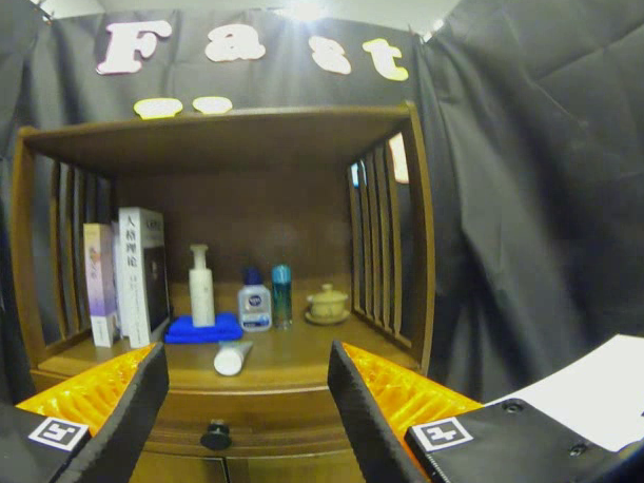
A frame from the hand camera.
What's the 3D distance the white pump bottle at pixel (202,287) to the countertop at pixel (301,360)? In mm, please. About 252 millimeters.
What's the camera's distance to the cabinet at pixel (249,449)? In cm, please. About 37.0 centimeters.
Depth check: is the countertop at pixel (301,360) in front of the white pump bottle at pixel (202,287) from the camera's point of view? Yes.
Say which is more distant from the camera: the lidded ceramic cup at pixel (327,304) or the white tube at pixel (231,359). The lidded ceramic cup.
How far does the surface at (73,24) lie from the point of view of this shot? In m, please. About 0.920 meters.
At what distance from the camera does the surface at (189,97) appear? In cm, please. About 115.2 centimeters.
